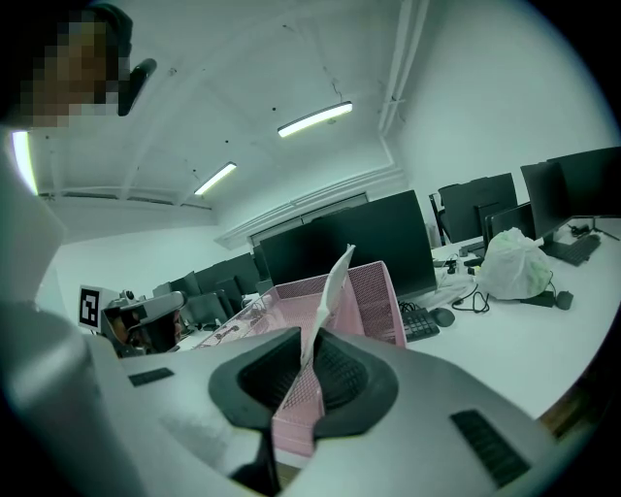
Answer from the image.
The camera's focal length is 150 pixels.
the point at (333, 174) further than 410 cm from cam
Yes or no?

No

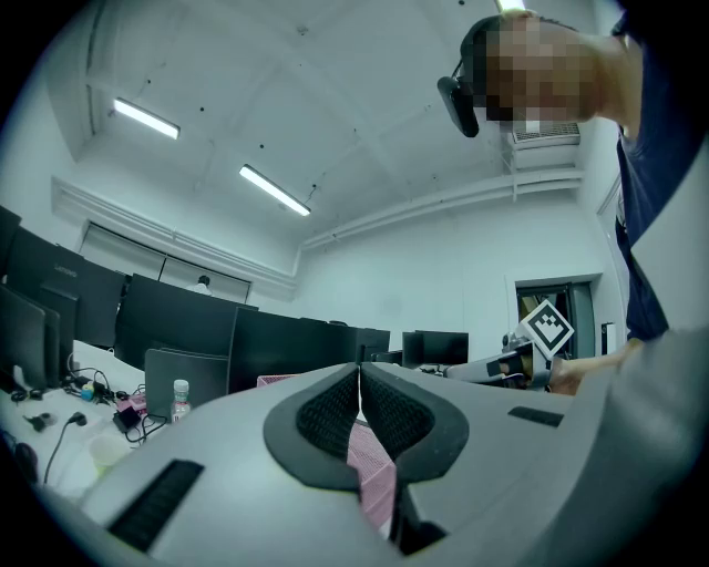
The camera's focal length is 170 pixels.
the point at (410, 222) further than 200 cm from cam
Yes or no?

Yes

